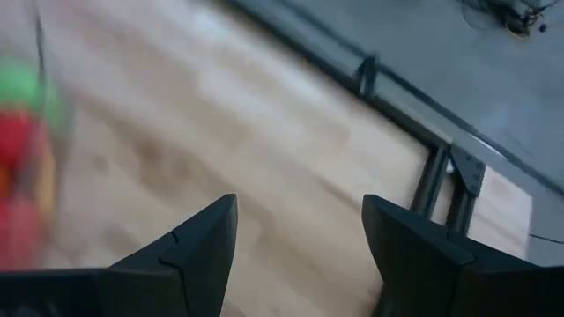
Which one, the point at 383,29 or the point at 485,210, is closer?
the point at 485,210

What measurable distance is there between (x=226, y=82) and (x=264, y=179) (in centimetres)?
13.8

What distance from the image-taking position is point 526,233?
1.366 feet

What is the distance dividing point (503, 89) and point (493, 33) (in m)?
0.559

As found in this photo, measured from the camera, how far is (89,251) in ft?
0.862

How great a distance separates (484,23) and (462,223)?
2609mm

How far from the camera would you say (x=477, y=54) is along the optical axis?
2090mm

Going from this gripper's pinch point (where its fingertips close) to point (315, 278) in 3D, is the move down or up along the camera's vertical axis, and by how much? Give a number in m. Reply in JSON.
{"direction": "down", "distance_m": 0.114}

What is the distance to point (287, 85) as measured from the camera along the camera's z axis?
15.61 inches

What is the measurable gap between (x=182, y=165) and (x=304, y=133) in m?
0.156

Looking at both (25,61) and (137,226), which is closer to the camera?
(137,226)

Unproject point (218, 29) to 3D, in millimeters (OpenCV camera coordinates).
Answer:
(-88, -177, 399)

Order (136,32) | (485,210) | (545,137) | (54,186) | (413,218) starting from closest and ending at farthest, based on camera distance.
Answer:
(413,218)
(54,186)
(136,32)
(485,210)
(545,137)

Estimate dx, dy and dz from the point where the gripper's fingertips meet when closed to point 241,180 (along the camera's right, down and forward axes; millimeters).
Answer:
(-55, 9, 219)

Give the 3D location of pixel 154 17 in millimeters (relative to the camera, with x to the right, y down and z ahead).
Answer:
(-168, -185, 378)

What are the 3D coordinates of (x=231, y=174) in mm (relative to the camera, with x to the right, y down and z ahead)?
(-57, 21, 328)

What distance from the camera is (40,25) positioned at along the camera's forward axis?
13.03 inches

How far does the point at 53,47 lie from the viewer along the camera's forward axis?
325 mm

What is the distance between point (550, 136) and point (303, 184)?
2431 mm

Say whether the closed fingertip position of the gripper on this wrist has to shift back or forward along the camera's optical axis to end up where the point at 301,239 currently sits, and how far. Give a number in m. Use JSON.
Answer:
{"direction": "forward", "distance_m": 0.214}

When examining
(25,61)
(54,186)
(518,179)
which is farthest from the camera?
(518,179)

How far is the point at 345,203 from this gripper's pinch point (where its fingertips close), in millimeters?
257

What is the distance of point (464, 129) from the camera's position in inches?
69.00

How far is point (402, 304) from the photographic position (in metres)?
0.081

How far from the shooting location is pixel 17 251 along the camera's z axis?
0.248 metres

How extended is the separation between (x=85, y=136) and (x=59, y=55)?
10.8 cm

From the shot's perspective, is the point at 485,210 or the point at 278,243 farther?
the point at 485,210
